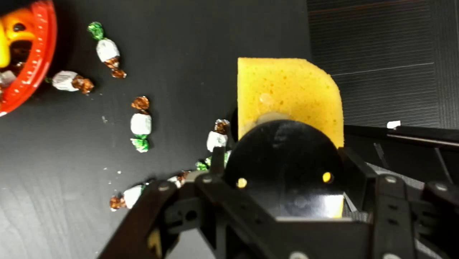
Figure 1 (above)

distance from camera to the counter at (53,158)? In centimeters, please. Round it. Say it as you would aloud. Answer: Thirty centimetres.
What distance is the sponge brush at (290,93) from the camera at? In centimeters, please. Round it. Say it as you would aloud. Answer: Seventeen centimetres.
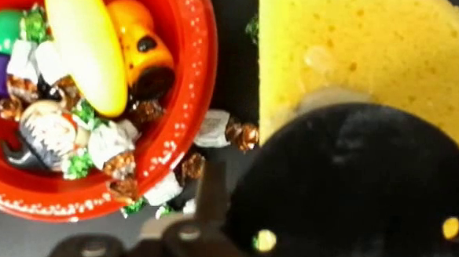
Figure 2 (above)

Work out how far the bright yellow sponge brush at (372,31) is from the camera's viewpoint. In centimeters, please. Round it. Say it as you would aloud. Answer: Sixteen centimetres.
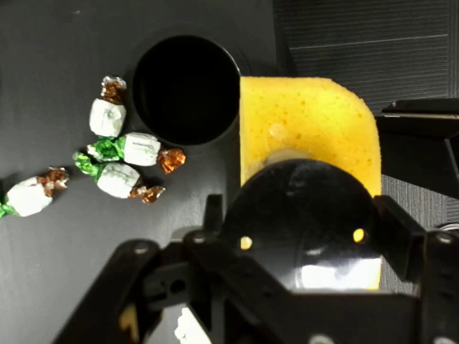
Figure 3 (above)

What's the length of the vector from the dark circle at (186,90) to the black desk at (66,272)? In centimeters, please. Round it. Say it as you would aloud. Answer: Fifteen centimetres.
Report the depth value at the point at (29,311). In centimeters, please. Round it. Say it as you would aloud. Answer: Twenty-five centimetres.
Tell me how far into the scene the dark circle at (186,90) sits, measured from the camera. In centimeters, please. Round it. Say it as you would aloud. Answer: Twenty-four centimetres.
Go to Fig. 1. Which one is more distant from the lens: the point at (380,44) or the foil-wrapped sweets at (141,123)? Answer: The point at (380,44).
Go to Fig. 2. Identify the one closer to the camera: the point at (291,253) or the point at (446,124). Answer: The point at (291,253).
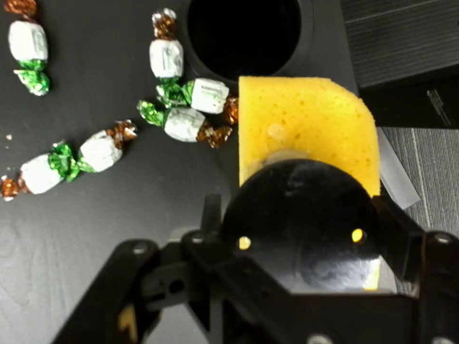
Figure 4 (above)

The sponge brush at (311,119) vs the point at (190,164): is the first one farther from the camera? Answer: No.
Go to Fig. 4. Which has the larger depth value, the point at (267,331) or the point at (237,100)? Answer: The point at (237,100).
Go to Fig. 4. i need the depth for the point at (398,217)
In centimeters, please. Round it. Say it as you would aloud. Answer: Fourteen centimetres.
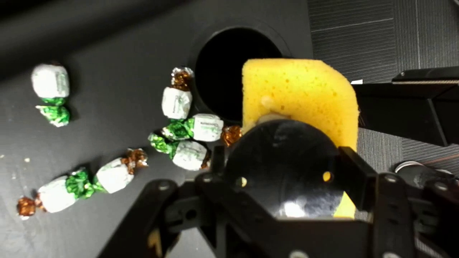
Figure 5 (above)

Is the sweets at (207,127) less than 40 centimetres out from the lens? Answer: Yes.
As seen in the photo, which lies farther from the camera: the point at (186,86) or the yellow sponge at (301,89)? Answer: The point at (186,86).
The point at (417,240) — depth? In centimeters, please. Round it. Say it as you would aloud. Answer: Eight centimetres.
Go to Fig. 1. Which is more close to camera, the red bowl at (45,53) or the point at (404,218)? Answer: The point at (404,218).
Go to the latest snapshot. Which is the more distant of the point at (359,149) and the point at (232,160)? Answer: The point at (359,149).
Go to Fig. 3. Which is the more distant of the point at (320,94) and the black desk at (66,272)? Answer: The black desk at (66,272).
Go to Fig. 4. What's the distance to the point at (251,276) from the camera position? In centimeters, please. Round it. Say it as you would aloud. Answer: Nine centimetres.
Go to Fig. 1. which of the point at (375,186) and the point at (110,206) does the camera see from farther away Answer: The point at (110,206).
